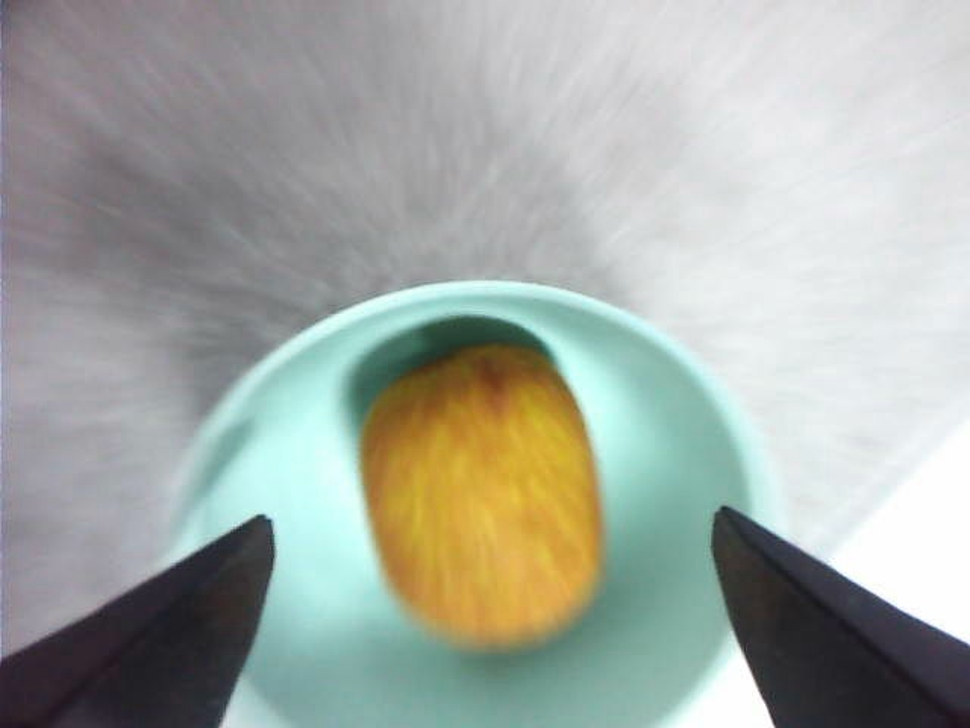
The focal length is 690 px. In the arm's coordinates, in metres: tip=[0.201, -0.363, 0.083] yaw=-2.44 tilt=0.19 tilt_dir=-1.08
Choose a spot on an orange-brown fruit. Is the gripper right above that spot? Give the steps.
Orange-brown fruit: at (484, 493)
Spot straight below the gripper: (497, 492)
Offset right in the picture ≈ -0.003 m
Offset up in the picture ≈ 0.000 m
Picture right, in the arm's axes = (cos(yaw), sin(yaw)) = (cos(-2.44), sin(-2.44)) = (-0.764, -0.645)
Picture up, in the arm's axes = (-sin(yaw), cos(yaw)) = (0.645, -0.764)
Move = offset right * picture right + offset up * picture up = -0.003 * (-0.764, -0.645) + 0.000 * (0.645, -0.764) = (0.002, 0.002) m
Target = tip + move = (0.201, -0.363) + (0.002, 0.002) = (0.203, -0.361) m
Length of the move = sqrt(0.002^2 + 0.002^2) = 0.003 m
Lined up (within 0.02 m)? 0.003 < 0.02, so yes
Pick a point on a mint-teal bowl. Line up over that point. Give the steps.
Mint-teal bowl: at (667, 583)
Spot straight below the gripper: (497, 492)
Offset right in the picture ≈ 0.049 m
Offset up in the picture ≈ -0.044 m
Picture right, in the arm's axes = (cos(yaw), sin(yaw)) = (cos(-2.44), sin(-2.44)) = (-0.764, -0.645)
Picture up, in the arm's axes = (-sin(yaw), cos(yaw)) = (0.645, -0.764)
Move = offset right * picture right + offset up * picture up = 0.049 * (-0.764, -0.645) + (-0.044) * (0.645, -0.764) = (-0.066, 0.002) m
Target = tip + move = (0.201, -0.363) + (-0.066, 0.002) = (0.135, -0.361) m
Length of the move = sqrt((-0.066)^2 + 0.002^2) = 0.066 m
Lined up already (within 0.02 m)? 0.066 >= 0.02, so no
